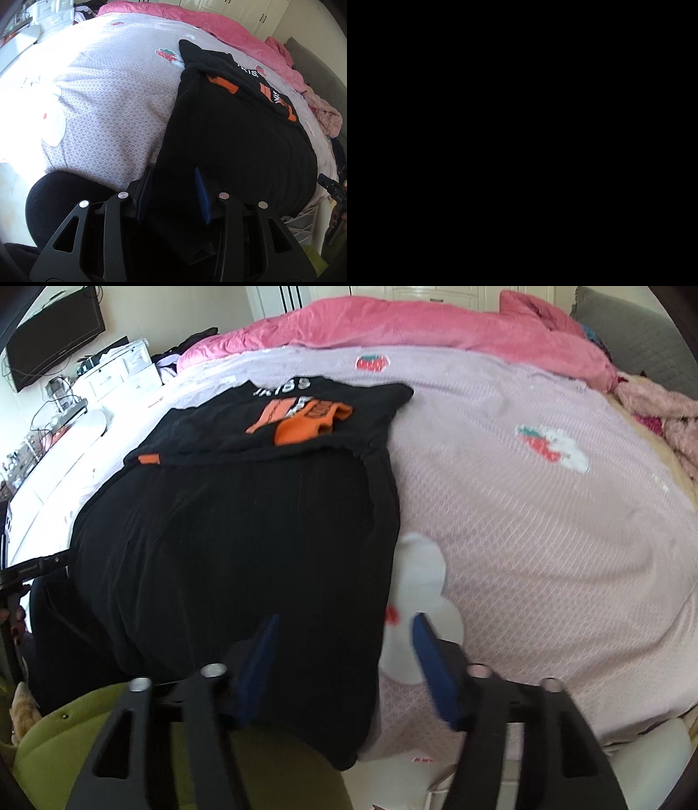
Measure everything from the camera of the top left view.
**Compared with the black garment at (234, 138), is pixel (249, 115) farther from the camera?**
yes

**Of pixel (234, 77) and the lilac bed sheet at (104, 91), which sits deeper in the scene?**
Pixel (234, 77) is further away.

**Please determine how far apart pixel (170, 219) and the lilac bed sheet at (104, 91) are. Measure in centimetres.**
My estimate is 15.3 cm.

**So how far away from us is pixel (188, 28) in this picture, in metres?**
Close to 0.435 m.

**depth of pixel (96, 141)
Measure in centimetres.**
Its depth is about 11.6 cm.

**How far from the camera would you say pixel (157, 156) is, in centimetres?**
I'd say 11.9 cm.

